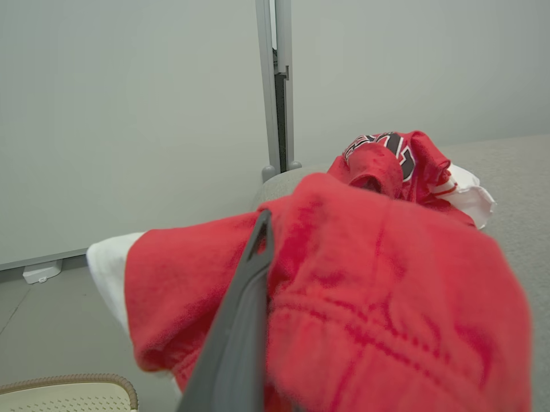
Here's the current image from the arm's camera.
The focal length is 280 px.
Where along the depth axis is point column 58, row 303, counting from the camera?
0.741 m
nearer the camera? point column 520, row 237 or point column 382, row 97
point column 520, row 237
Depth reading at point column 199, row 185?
0.785 m
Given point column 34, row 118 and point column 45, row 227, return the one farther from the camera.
point column 45, row 227
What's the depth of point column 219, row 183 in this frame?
0.798 m
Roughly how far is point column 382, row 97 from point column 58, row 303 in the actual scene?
1.045 m
